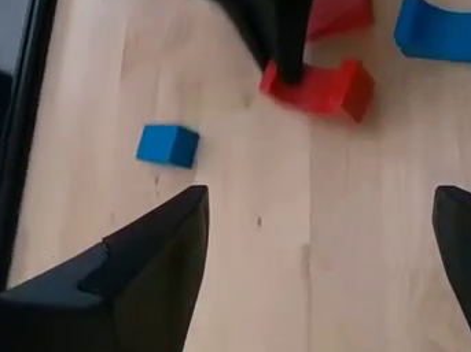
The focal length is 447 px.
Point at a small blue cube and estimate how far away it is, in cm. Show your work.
Location: (166, 144)
Opposite edges: (165, 164), (171, 125)
Apparent size = √((171 - 165)² + (164 - 125)²) = 39 px
Actual size ≈ 3.0 cm
Depth = focal length × actual size / apparent size = 447 × 3.0 / 39 = 34.4 cm
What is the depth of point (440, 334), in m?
0.24
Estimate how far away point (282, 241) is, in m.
0.29
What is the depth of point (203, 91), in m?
0.35
